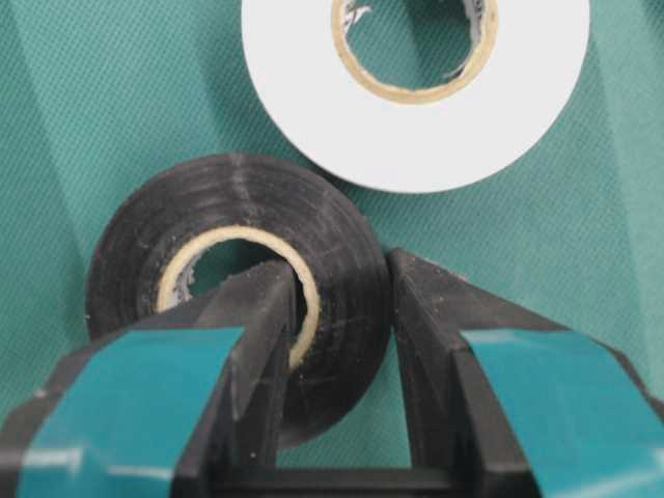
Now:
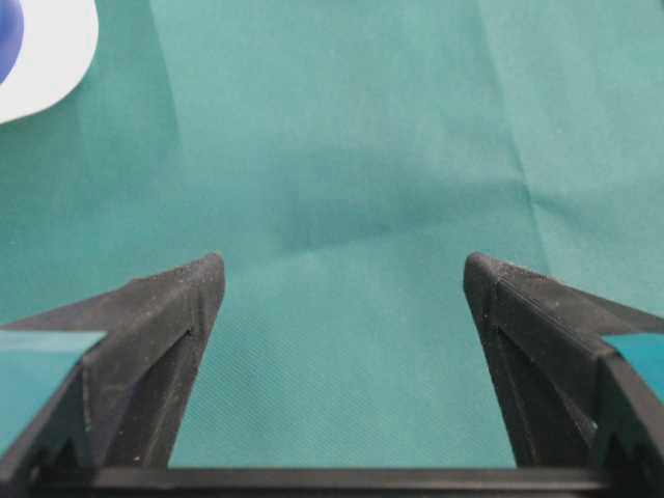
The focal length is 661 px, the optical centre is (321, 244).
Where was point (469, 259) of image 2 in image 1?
moved
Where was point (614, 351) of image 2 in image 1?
on the gripper
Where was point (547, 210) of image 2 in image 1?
out of view
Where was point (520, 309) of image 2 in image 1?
on the gripper
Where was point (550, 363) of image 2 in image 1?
on the gripper
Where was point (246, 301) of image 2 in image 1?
out of view
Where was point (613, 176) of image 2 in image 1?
out of view
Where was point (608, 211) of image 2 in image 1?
out of view
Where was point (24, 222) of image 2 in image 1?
out of view
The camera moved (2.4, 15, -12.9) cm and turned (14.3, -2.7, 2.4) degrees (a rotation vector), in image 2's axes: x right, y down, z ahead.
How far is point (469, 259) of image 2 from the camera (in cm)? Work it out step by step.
Match in image 1: it moved, so can't triangulate
Estimated depth ≈ 15.9 cm
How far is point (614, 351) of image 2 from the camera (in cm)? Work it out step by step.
Match in image 1: it moves with the camera, so can't triangulate
Estimated depth ≈ 9.7 cm
